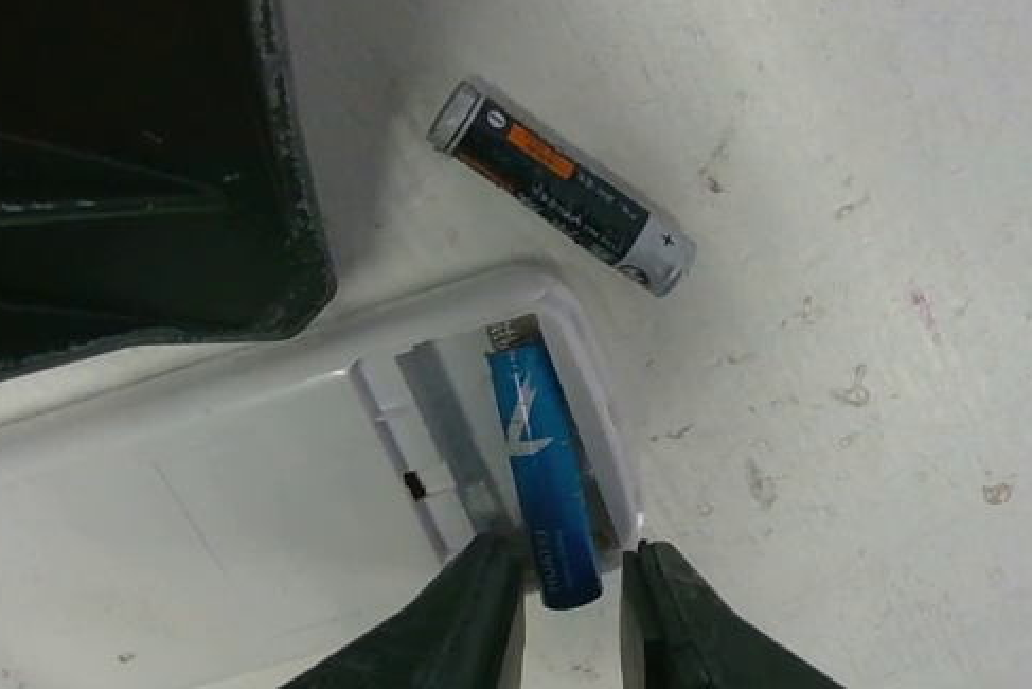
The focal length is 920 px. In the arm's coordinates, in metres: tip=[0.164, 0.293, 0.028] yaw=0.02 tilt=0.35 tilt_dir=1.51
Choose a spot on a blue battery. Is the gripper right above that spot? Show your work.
Blue battery: pixel (530, 393)
Spot straight below the gripper: (570, 545)
Error right in the image: about -0.005 m
Error up in the image: about 0.028 m
Image right, in the arm's axes = (cos(yaw), sin(yaw)) = (cos(0.02), sin(0.02)) = (1.000, 0.020)
Image up, in the arm's axes = (-sin(yaw), cos(yaw)) = (-0.020, 1.000)
Move = error right * image right + error up * image up = -0.005 * (1.000, 0.020) + 0.028 * (-0.020, 1.000) = (-0.006, 0.028) m
Target = tip + move = (0.164, 0.293) + (-0.006, 0.028) = (0.158, 0.321) m
Distance to move = sqrt((-0.006)^2 + 0.028^2) = 0.029 m
Lined up (within 0.02 m)? 0.029 >= 0.02, so no
